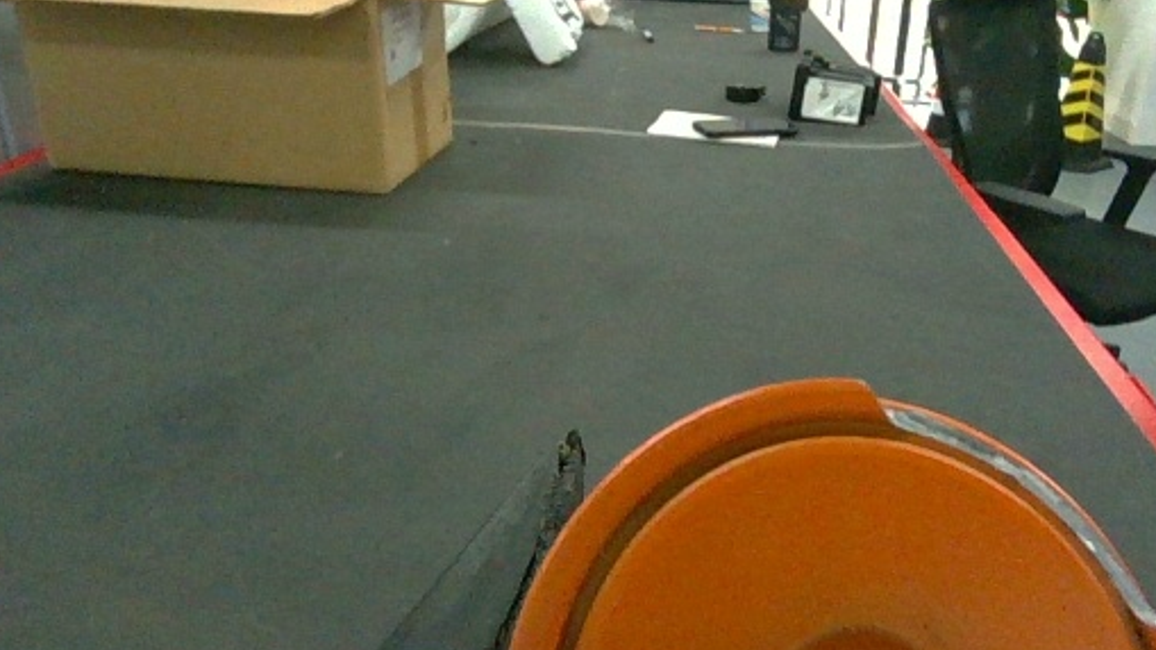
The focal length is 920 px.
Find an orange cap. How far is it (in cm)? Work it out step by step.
Pixel: (841, 607)
Edge pixels: (532, 581), (1136, 581)
Apparent size = 1136 - 532 = 604 px
Real size: about 4.6 cm
Distance = focal length * real size / apparent size = 920 * 4.6 / 604 = 7.0 cm
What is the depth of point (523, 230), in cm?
107.2
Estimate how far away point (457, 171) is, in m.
1.258
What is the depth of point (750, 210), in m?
1.176
